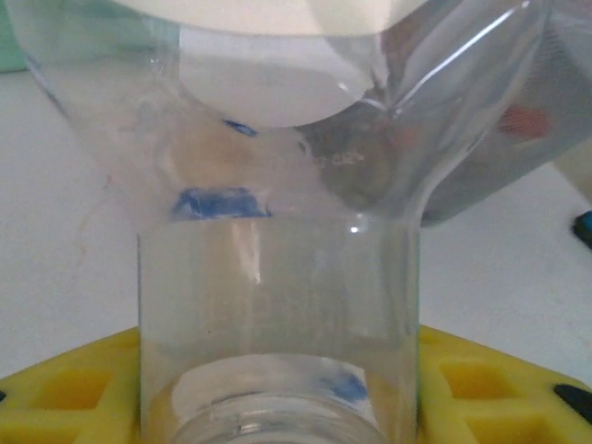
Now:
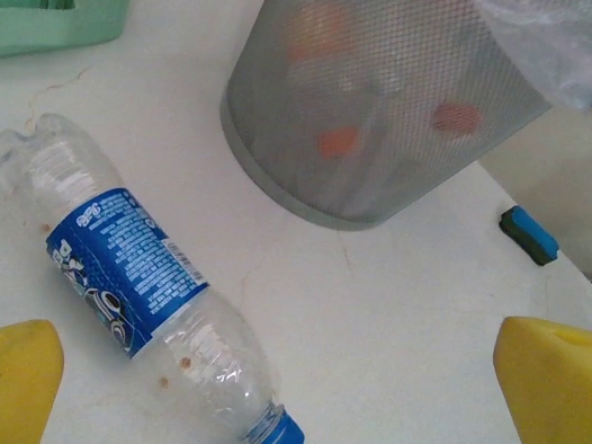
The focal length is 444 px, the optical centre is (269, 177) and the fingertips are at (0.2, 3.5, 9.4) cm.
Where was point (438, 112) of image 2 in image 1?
[504, 117]
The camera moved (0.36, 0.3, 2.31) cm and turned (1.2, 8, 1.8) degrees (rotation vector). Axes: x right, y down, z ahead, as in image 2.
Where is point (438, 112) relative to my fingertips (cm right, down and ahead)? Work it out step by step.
Match in image 1: (504, 117)
Lens distortion: small, but the shift is too small to rely on once the turn is undone
Depth: about 25.9 cm
Right of the camera = (x - centre x) * depth / focal length = (438 - 269) * 25.9 / 444 = 9.9 cm
Down from the camera = (y - centre y) * depth / focal length = (112 - 177) * 25.9 / 444 = -3.8 cm
Offset = (right, down, depth) - fingertips = (9.9, -3.8, 25.9) - (0.2, 3.5, 9.4) = (9.7, -7.3, 16.5) cm
Would closing now pinch that exact spot? no
